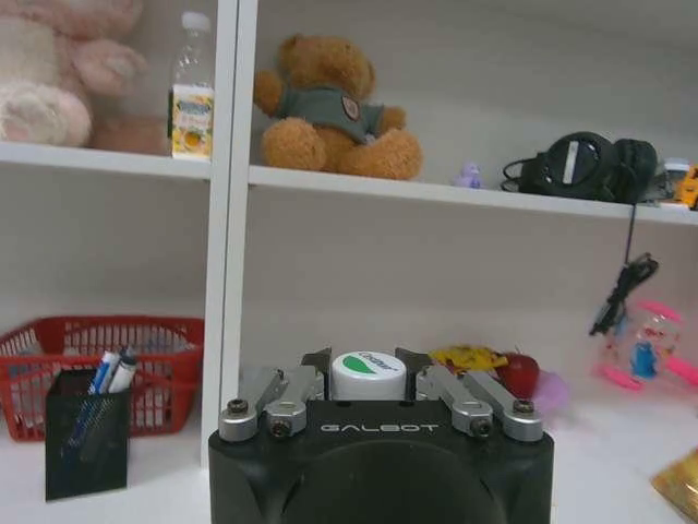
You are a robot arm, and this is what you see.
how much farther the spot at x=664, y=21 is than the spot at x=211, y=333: 0.259 m
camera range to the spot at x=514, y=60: 0.751 m
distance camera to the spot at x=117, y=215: 0.639 m
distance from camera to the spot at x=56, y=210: 0.619 m
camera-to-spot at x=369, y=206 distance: 0.728 m
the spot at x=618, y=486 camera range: 0.522 m
